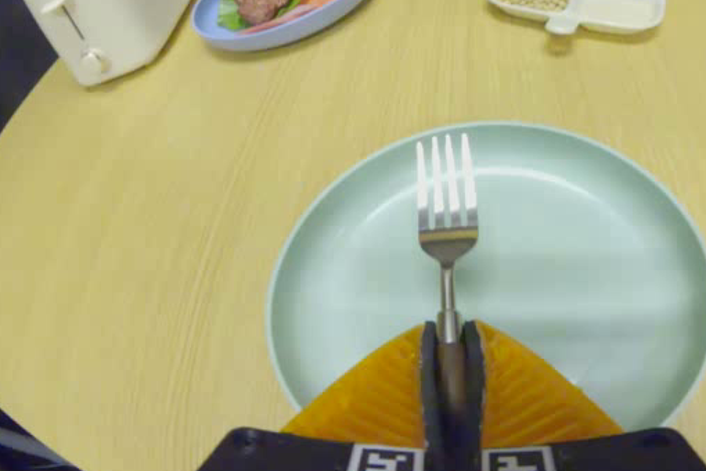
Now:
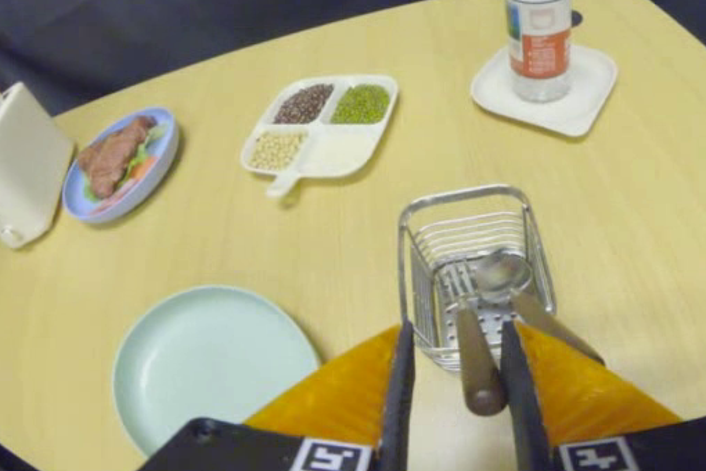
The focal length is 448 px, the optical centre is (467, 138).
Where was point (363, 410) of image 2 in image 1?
on the gripper
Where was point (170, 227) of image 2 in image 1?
[370, 61]
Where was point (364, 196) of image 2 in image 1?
[655, 57]
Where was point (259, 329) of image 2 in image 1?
[561, 186]
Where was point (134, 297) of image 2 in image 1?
[298, 143]
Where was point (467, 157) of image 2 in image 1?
out of view
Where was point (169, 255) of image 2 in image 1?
[370, 92]
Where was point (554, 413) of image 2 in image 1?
on the gripper
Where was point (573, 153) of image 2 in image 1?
out of view
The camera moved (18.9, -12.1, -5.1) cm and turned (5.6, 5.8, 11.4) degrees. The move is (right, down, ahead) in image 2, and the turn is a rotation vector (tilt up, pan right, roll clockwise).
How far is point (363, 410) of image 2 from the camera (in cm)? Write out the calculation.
In image 1: it moves with the camera, so can't triangulate
Depth ≈ 8.5 cm
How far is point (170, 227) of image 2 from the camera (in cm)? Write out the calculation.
In image 1: (370, 61)
Lens distortion: too large to triangulate
Depth ≈ 37.6 cm
